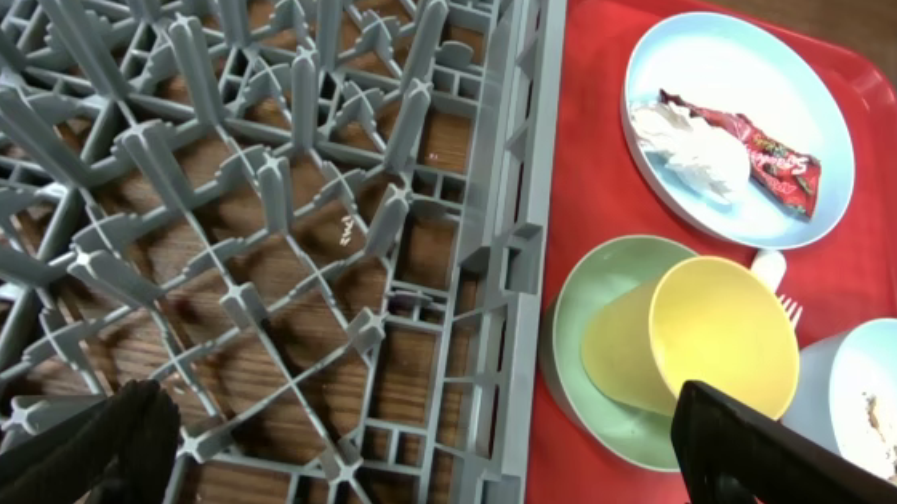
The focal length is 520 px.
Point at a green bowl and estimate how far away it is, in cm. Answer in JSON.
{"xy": [633, 260], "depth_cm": 30.1}
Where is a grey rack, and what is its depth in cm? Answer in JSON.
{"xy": [10, 7], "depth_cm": 27.9}
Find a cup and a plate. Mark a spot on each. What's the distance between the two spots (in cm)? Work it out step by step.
Cup: at (697, 327), depth ≈ 27.2 cm
Plate: at (707, 56), depth ≈ 39.3 cm
Offset in the image plane ≈ 19.5 cm
Depth offset = 39.3 - 27.2 = 12.1 cm
Straight-line distance = √(offset in the image plane² + depth offset²) = √(19.5² + 12.1²) = 22.9 cm
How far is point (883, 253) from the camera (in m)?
0.38
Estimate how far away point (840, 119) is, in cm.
37.9
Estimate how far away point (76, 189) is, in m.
0.26
